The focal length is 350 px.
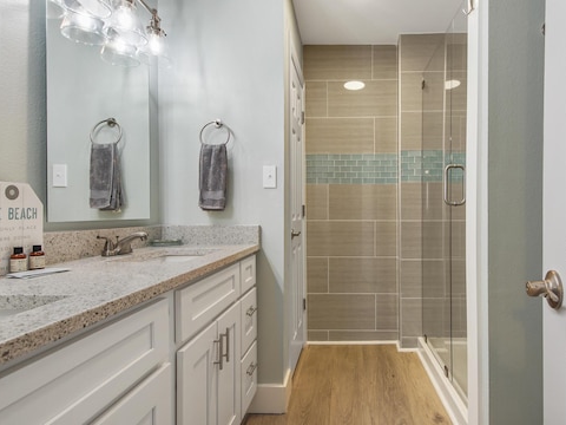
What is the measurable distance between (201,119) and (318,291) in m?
1.65

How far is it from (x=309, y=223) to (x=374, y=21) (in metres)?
1.59

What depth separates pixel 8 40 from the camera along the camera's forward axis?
115cm

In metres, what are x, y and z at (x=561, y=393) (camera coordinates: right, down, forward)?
(0.53, 0.34, 0.61)

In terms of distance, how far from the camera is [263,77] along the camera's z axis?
6.20 ft

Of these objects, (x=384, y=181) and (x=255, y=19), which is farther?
(x=384, y=181)

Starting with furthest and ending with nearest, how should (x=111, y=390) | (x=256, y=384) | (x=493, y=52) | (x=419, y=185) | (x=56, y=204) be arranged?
(x=419, y=185) → (x=256, y=384) → (x=56, y=204) → (x=493, y=52) → (x=111, y=390)

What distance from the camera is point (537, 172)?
41.7 inches

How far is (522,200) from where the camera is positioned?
107 centimetres

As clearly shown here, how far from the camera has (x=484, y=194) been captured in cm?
110

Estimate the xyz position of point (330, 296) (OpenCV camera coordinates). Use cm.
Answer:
(40, 69, 284)

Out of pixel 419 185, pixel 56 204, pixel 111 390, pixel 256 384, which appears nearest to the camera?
pixel 111 390

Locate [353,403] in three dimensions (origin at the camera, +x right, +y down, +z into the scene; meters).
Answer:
(0.41, 1.09, 1.96)

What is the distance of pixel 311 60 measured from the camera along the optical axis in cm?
286

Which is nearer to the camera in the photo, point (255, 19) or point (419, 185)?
point (255, 19)

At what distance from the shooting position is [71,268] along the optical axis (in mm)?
1193

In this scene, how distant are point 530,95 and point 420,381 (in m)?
1.83

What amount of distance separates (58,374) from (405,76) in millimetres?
2786

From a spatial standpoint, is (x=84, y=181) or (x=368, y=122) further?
(x=368, y=122)

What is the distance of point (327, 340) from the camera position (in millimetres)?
2846

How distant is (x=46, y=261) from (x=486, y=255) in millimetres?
1489

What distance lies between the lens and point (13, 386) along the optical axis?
1.69 feet

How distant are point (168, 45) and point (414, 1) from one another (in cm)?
160
